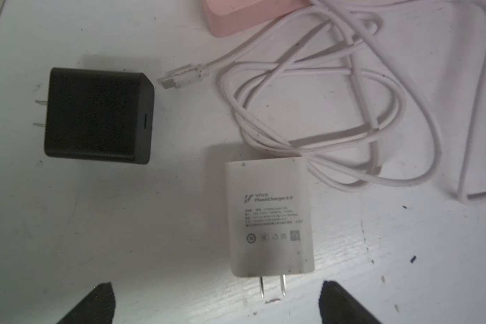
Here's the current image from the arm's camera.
<question>Where do I need to move, side to side and up and down, to be pointing at the white vivo charger in metres? No need to be exact. Answer in a sentence.</question>
<answer>You'd go 0.03 m right and 0.01 m up.</answer>
